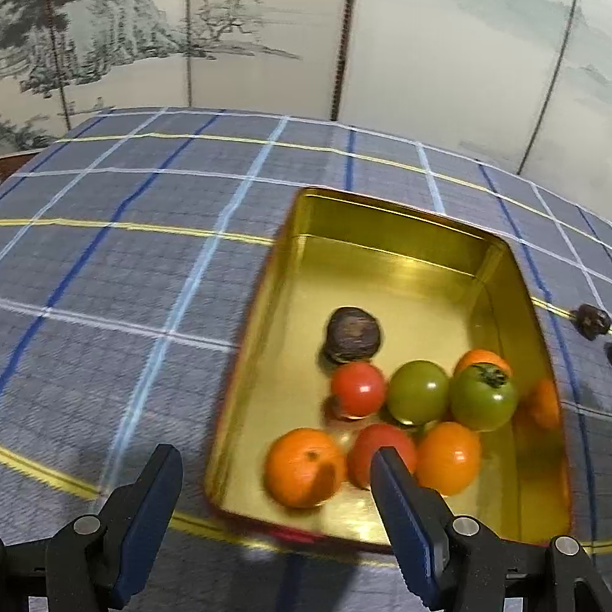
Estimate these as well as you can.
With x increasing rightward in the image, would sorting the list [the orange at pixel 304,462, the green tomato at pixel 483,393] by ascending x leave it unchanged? yes
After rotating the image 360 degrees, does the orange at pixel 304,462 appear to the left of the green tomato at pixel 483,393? yes
